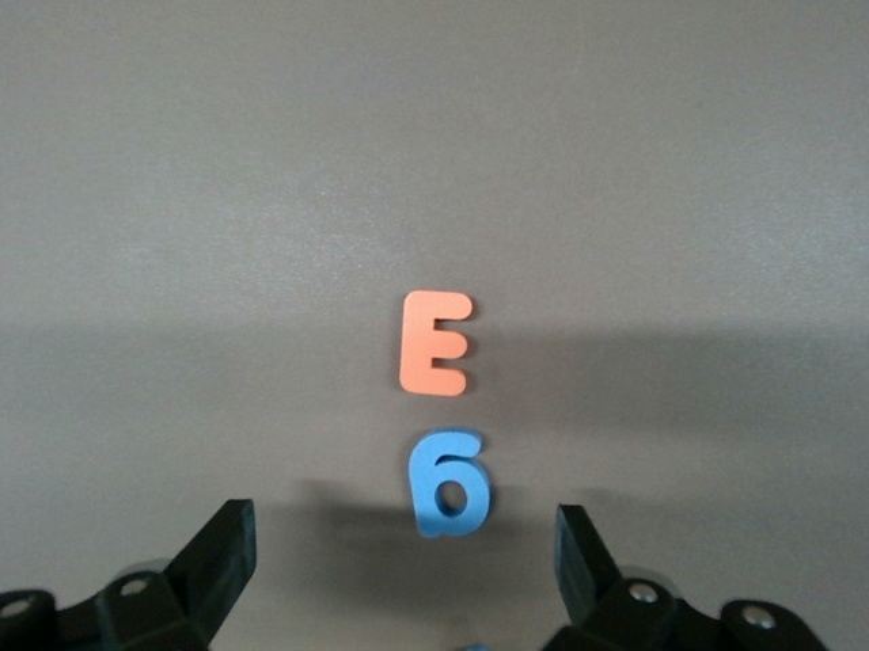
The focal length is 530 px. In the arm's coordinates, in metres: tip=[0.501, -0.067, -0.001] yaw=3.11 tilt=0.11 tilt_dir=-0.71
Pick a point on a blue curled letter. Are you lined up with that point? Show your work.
Blue curled letter: at (441, 457)
Going straight down, the gripper lands at: (409, 520)
Offset right in the image: about 0.011 m
Offset up in the image: about 0.022 m
Image right, in the arm's axes = (cos(yaw), sin(yaw)) = (cos(3.11), sin(3.11)) = (-1.000, 0.032)
Image up, in the arm's axes = (-sin(yaw), cos(yaw)) = (-0.032, -1.000)
Move = offset right * image right + offset up * image up = 0.011 * (-1.000, 0.032) + 0.022 * (-0.032, -1.000) = (-0.012, -0.022) m
New position = tip + move = (0.501, -0.067) + (-0.012, -0.022) = (0.489, -0.089) m
Length of the move = sqrt((-0.012)^2 + (-0.022)^2) = 0.025 m
Lined up (within 0.02 m)? 0.025 >= 0.02, so no
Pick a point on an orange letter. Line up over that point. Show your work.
Orange letter: at (427, 345)
Going straight down, the gripper lands at: (409, 520)
Offset right in the image: about 0.007 m
Offset up in the image: about 0.058 m
Image right, in the arm's axes = (cos(yaw), sin(yaw)) = (cos(3.11), sin(3.11)) = (-1.000, 0.032)
Image up, in the arm's axes = (-sin(yaw), cos(yaw)) = (-0.032, -1.000)
Move = offset right * image right + offset up * image up = 0.007 * (-1.000, 0.032) + 0.058 * (-0.032, -1.000) = (-0.009, -0.058) m
New position = tip + move = (0.501, -0.067) + (-0.009, -0.058) = (0.492, -0.125) m
Length of the move = sqrt((-0.009)^2 + (-0.058)^2) = 0.059 m
Lined up before moving (within 0.02 m)? 0.059 >= 0.02, so no
